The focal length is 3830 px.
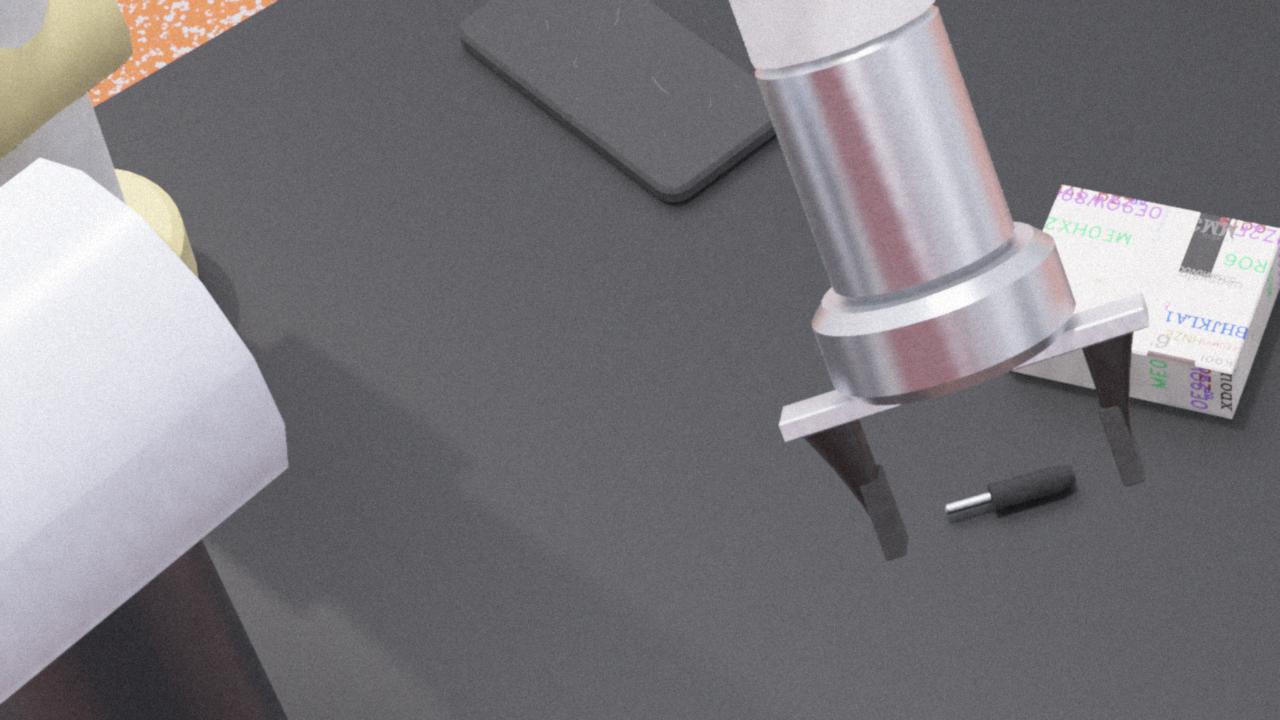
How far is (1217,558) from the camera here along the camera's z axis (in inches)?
55.81

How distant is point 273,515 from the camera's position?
1487mm

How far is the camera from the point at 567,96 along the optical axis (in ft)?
5.239

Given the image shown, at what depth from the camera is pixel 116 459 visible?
3.028ft

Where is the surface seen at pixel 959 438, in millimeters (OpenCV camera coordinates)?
(123, 30, 1468)

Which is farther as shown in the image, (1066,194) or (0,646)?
(1066,194)

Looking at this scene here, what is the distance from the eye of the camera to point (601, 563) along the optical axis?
145.2 cm

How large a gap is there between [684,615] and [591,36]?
0.300m

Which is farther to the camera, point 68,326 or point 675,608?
point 675,608

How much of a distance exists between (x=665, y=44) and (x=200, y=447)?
69.8 centimetres

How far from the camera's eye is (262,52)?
1.648m

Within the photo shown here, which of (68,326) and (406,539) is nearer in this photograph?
(68,326)

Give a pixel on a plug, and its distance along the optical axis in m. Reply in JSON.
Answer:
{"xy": [1019, 488], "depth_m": 1.438}

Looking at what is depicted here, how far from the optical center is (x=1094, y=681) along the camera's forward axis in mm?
1390

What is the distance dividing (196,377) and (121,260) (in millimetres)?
34

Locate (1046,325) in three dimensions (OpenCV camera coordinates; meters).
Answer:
(0.110, -0.009, 1.033)

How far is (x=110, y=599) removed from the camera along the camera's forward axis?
0.946 metres

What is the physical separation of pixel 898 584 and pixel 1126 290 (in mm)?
147
